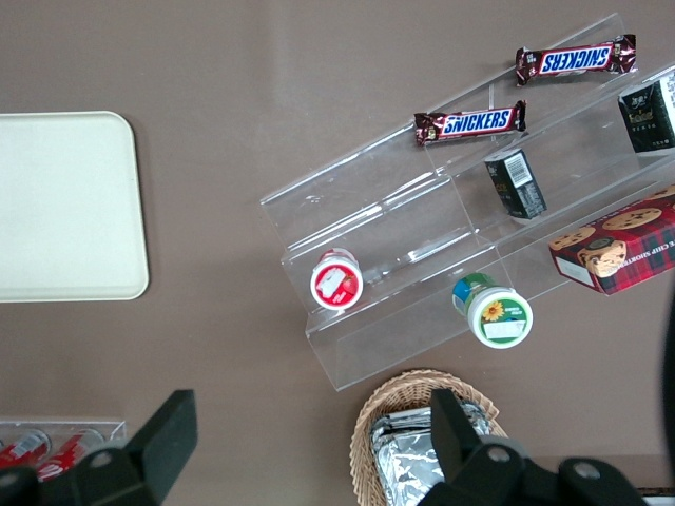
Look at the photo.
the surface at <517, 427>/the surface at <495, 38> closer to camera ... the surface at <495, 38>
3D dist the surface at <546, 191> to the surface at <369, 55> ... 29 cm
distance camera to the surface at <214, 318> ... 59 cm
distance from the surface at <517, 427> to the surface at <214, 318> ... 47 cm
